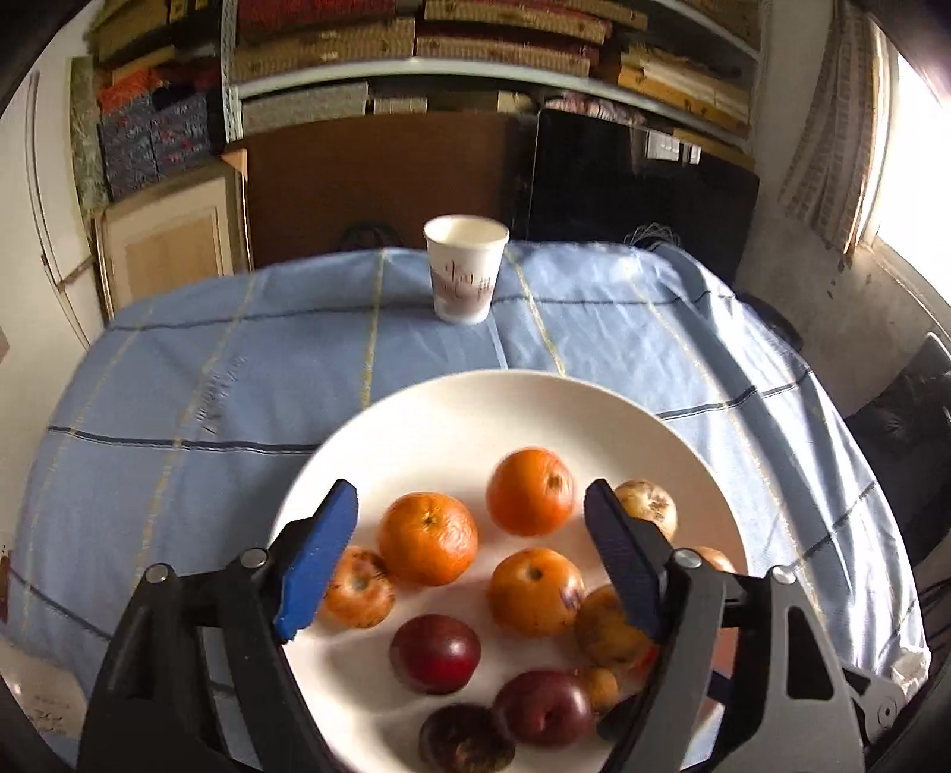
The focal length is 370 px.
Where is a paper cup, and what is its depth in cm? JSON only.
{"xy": [463, 245], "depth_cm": 27.6}
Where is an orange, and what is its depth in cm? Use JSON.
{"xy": [427, 535], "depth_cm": 15.0}
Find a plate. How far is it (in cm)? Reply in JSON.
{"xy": [444, 433], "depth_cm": 22.7}
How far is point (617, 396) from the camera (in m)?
0.231
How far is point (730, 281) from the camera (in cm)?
121.8
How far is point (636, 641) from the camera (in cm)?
12.4
